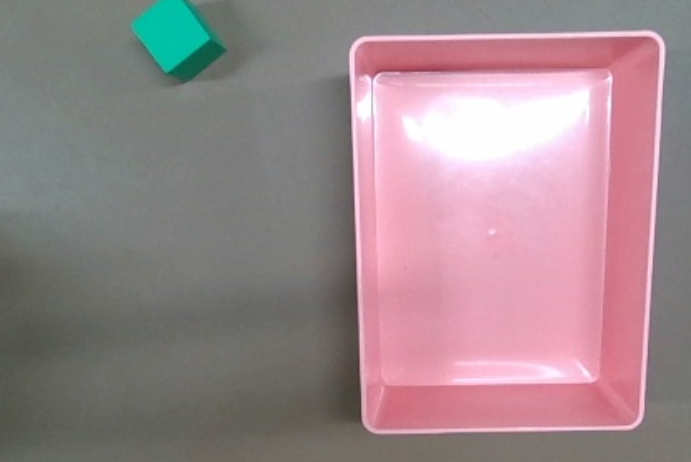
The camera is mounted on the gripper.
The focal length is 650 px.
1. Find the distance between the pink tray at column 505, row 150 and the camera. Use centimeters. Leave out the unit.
59.8
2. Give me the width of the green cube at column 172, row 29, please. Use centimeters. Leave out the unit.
5.2
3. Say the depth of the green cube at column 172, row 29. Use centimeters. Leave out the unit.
53.1
